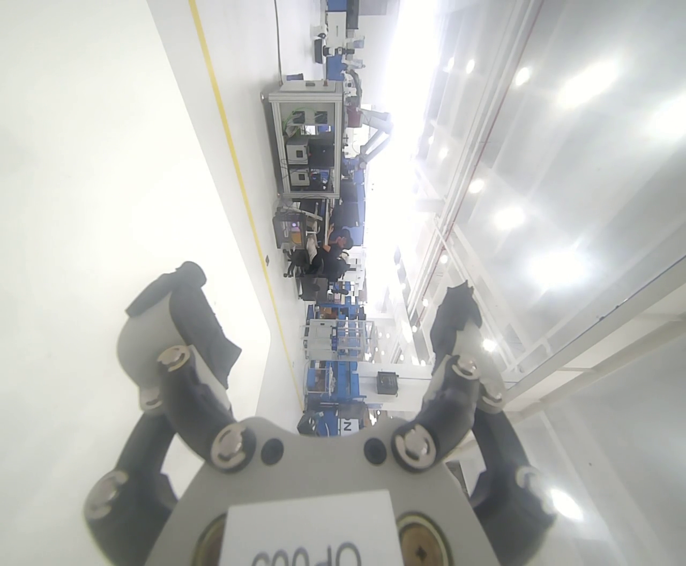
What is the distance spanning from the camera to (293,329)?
4646 millimetres

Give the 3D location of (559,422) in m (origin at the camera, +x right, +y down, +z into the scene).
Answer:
(4.085, 2.511, 4.256)

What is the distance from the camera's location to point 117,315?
0.293 metres

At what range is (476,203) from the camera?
4.876 metres

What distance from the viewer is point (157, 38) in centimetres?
35.2

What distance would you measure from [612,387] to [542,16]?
5.424 m

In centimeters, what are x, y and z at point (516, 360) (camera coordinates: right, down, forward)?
(391.2, 166.5, 501.5)

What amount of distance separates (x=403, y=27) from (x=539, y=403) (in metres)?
7.465

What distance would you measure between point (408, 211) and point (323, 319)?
3474 millimetres

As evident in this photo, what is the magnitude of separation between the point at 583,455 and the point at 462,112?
20.686ft

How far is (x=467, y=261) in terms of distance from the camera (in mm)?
5326

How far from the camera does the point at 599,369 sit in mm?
3882

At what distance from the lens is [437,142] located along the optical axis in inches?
211.72

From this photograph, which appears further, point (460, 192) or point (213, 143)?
point (460, 192)

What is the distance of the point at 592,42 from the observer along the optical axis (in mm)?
2708

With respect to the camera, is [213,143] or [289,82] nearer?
[213,143]

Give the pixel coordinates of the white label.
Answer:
(310,527)

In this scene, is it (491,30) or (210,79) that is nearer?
(210,79)
